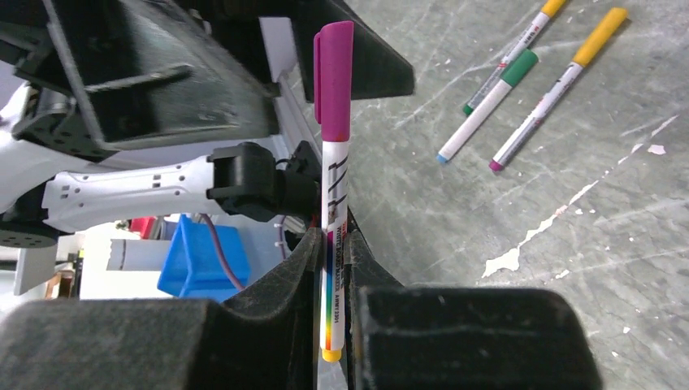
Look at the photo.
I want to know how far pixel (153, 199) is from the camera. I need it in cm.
40.5
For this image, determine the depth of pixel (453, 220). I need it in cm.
33.8
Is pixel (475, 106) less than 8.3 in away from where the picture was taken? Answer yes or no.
No.
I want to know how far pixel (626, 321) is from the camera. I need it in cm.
22.6
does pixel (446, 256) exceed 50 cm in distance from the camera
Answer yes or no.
No.
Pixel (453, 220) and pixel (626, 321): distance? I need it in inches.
5.9
